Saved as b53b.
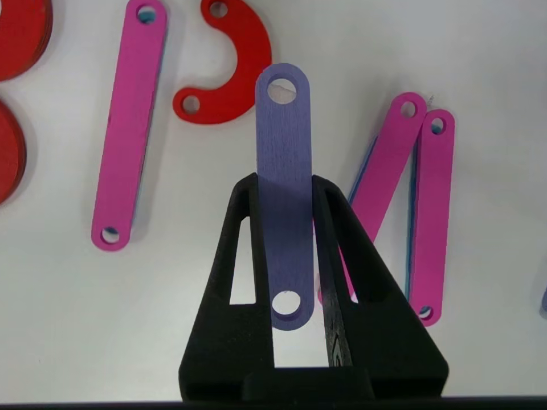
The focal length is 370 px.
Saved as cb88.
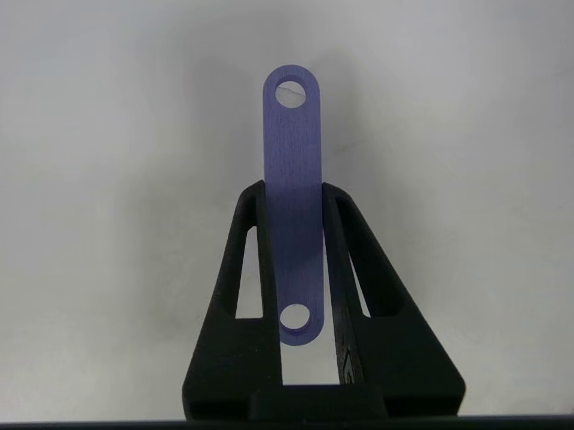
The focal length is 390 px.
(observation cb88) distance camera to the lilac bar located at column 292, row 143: 4.7 inches.
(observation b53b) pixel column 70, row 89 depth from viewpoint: 7.3 inches.
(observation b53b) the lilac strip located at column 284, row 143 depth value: 4.9 inches.
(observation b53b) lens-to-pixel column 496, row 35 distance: 8.5 inches.
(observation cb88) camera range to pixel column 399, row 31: 5.9 inches.
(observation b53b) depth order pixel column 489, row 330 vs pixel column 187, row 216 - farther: Pixel column 489, row 330.
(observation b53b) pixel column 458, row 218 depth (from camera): 9.2 inches.
